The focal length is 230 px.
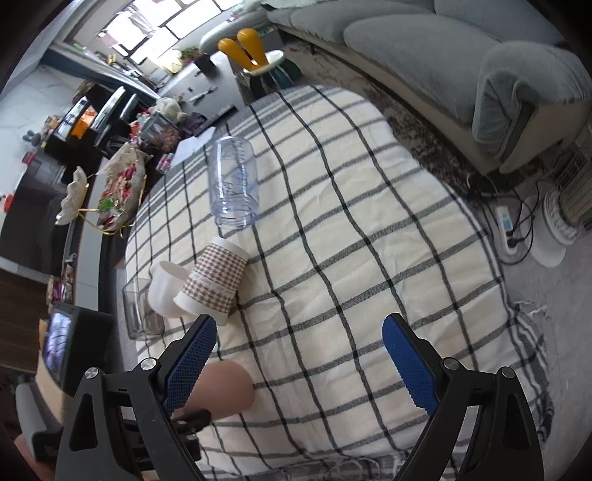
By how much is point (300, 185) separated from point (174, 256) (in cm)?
23.9

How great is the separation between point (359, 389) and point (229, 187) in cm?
27.2

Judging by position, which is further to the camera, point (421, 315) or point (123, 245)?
point (123, 245)

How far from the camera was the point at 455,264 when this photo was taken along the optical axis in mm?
194

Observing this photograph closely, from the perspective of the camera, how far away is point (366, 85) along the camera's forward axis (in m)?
0.91

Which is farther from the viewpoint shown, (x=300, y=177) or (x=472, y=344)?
(x=300, y=177)

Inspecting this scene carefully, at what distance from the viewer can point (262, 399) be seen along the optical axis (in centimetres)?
22.9

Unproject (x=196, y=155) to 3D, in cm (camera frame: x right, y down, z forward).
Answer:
(-21.3, -20.6, 40.5)

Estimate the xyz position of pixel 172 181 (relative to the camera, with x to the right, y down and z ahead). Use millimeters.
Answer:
(-272, -158, 416)

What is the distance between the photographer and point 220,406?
18.5 cm

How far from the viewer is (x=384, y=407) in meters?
0.18

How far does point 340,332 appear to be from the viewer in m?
0.22

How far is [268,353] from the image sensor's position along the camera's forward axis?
24.3 centimetres

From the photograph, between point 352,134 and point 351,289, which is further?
point 352,134

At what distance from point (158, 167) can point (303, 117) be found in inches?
22.04

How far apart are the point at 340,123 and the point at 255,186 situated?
156mm

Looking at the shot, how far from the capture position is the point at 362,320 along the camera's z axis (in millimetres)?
217
